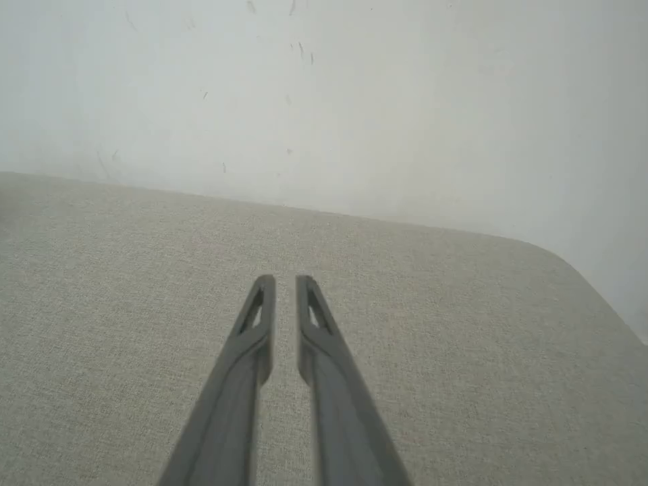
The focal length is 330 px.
Give me the range from the camera to the spot at (x=545, y=414). Tell me briefly.
Answer:
271 mm, roughly.
The spot at (x=166, y=129) and the spot at (x=488, y=436): which is further from the camera? Tell me briefly.
Answer:
The spot at (x=166, y=129), I'd say.
Compute the depth of the spot at (x=143, y=224) in camera coordinates. Tell me briefly.
Answer:
The camera is 389 mm from the spot at (x=143, y=224).
